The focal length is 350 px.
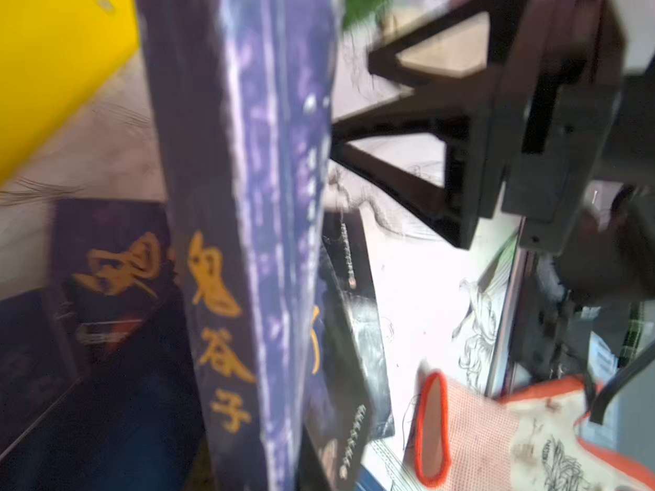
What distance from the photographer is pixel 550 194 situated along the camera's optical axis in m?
0.137

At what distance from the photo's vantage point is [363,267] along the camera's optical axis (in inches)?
11.12

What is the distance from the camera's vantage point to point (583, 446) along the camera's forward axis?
1.029 ft

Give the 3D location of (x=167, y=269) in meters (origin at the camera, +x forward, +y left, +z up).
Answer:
(0.195, 0.096, -0.014)

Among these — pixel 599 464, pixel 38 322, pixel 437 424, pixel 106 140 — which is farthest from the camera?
pixel 599 464

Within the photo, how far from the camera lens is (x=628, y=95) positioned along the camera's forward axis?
0.438 ft

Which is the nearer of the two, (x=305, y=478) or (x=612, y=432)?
(x=305, y=478)

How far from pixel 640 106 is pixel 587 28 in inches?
1.14

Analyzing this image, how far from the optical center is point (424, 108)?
13.3 cm

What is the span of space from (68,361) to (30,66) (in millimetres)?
182

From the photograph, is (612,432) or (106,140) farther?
(612,432)

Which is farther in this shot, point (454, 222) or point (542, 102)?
point (454, 222)

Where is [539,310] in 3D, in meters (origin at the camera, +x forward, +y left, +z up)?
(0.350, -0.178, -0.052)

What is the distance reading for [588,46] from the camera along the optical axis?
0.127 meters

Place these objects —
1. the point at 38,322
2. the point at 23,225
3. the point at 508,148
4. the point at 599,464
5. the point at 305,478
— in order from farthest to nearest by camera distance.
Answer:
the point at 599,464, the point at 23,225, the point at 38,322, the point at 508,148, the point at 305,478

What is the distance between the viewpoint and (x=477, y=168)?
0.133 metres

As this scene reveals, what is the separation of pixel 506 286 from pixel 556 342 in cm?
5.7

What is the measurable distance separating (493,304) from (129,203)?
30.4cm

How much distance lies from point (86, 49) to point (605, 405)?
0.480 m

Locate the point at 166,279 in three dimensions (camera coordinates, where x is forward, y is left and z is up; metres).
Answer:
(0.194, 0.095, -0.019)

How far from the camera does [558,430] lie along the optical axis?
30.5 cm

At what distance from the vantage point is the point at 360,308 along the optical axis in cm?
26.6

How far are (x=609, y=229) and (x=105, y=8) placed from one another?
0.429m
